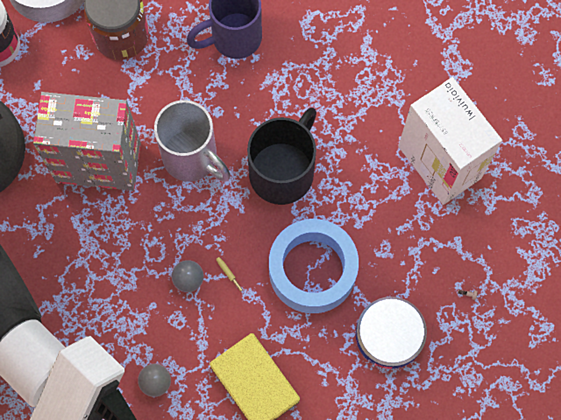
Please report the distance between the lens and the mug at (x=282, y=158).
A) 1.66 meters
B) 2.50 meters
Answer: A
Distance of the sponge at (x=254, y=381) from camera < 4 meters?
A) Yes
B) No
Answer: A
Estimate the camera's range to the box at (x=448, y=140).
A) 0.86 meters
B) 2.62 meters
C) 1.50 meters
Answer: C
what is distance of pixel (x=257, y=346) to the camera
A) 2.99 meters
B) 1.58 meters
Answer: B
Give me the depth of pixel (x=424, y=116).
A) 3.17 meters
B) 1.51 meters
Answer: B
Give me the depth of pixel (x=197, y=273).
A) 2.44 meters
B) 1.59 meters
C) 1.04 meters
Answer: B
